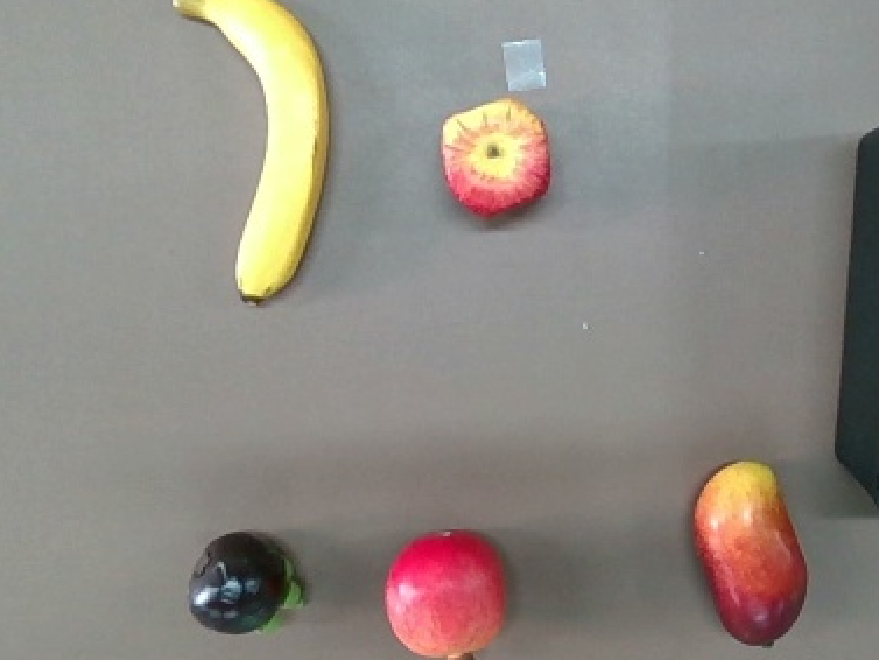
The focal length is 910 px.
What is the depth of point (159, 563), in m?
0.600
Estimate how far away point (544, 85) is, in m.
0.567
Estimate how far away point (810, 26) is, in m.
0.569
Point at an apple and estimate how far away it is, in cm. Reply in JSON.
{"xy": [495, 150], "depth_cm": 51.5}
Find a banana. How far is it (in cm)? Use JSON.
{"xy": [278, 47], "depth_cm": 52.8}
